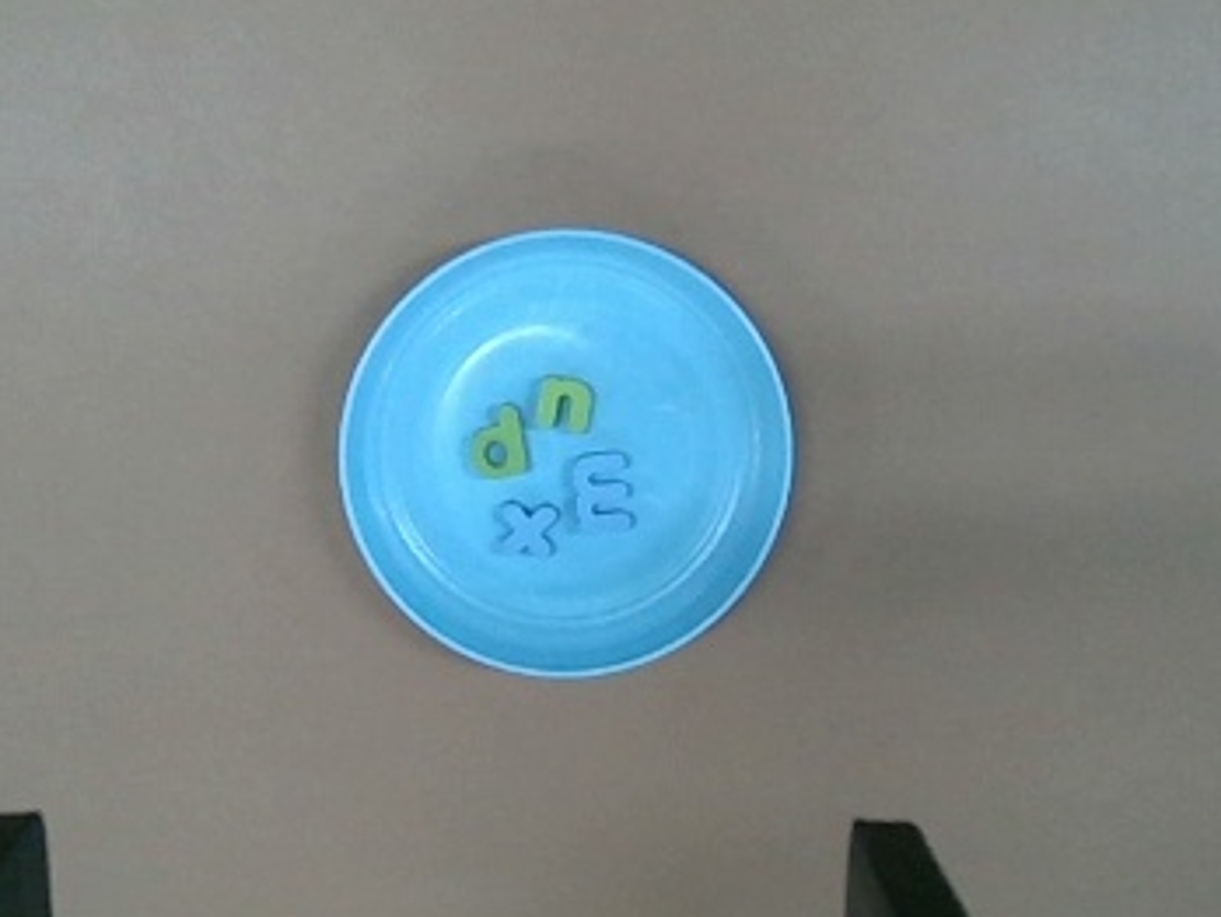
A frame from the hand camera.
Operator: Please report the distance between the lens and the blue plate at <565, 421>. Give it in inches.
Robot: 24.3 in
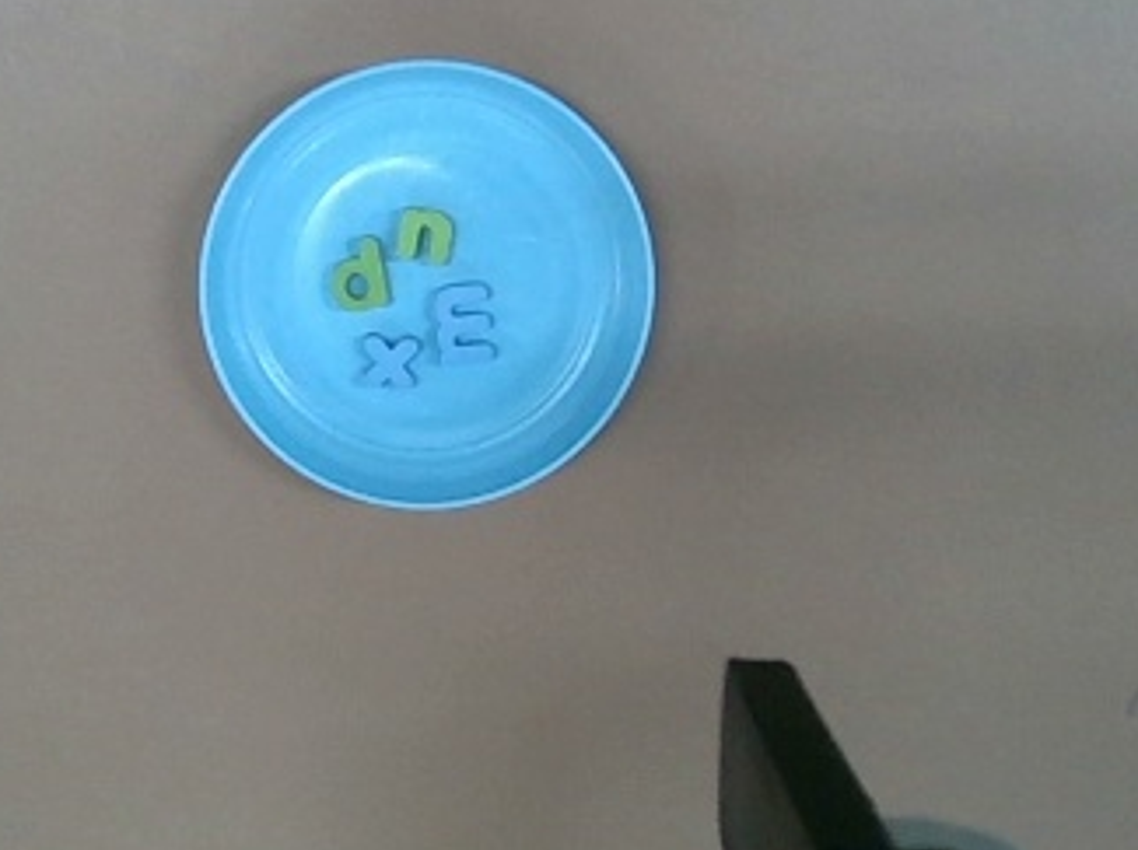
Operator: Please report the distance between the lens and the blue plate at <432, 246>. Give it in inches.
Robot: 24.2 in
